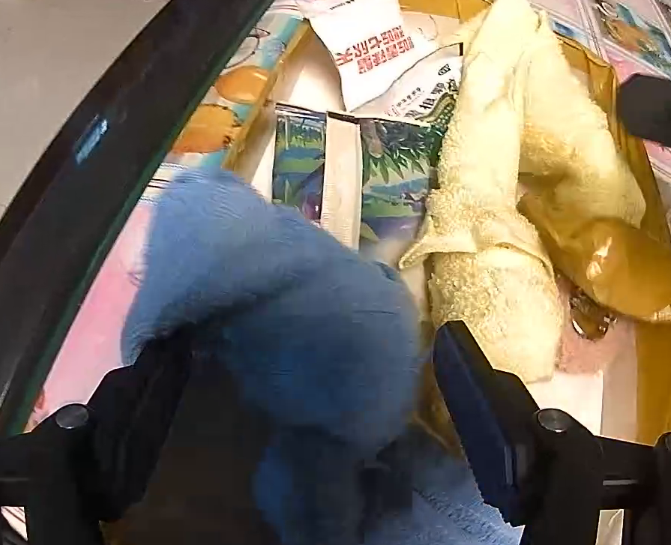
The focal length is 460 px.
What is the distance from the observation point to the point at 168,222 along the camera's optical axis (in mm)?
109

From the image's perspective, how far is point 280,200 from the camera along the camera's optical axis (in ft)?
0.561

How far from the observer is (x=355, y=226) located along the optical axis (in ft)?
0.565

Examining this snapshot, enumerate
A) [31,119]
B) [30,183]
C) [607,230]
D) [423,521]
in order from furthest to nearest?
1. [31,119]
2. [30,183]
3. [607,230]
4. [423,521]

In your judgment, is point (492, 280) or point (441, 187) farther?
point (441, 187)

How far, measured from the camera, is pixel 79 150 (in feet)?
0.601

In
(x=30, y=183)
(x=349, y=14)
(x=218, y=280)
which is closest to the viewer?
(x=218, y=280)

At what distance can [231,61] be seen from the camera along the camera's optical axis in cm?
22.4

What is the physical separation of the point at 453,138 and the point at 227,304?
0.116 meters

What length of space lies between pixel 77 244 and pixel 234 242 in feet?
0.326

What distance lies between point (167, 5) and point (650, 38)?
19.11 inches

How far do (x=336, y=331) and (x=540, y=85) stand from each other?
161 mm

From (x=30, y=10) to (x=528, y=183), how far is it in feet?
5.769

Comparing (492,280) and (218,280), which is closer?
(218,280)

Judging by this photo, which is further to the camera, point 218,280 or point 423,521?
point 423,521

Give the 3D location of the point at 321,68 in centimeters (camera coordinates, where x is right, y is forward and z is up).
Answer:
(-0.6, 20.5, 9.7)

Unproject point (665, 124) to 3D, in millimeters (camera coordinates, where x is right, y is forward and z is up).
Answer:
(92, 99, 37)

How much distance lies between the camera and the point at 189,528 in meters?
0.118

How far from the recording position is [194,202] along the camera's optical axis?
0.359 ft

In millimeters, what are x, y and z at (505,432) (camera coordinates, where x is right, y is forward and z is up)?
(30, 75, -29)

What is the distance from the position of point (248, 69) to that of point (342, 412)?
181mm

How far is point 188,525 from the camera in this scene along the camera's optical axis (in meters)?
0.119

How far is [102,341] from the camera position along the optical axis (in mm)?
154
